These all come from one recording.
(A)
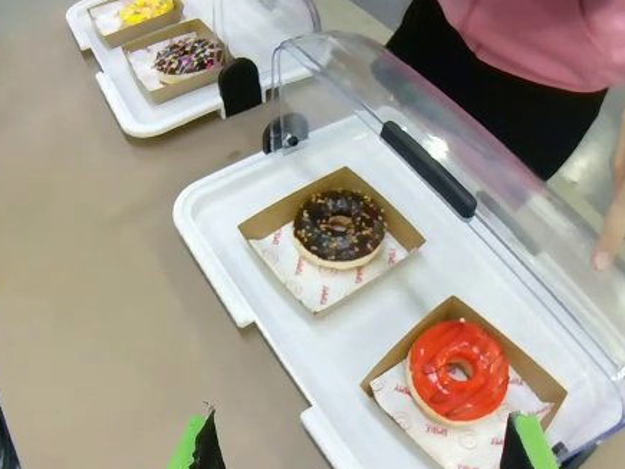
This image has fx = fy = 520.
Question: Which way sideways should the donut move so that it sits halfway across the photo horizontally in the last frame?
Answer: Left

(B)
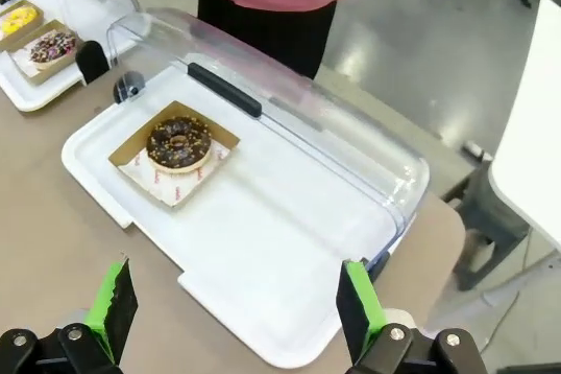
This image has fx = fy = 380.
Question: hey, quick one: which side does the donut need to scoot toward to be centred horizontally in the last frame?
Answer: Right

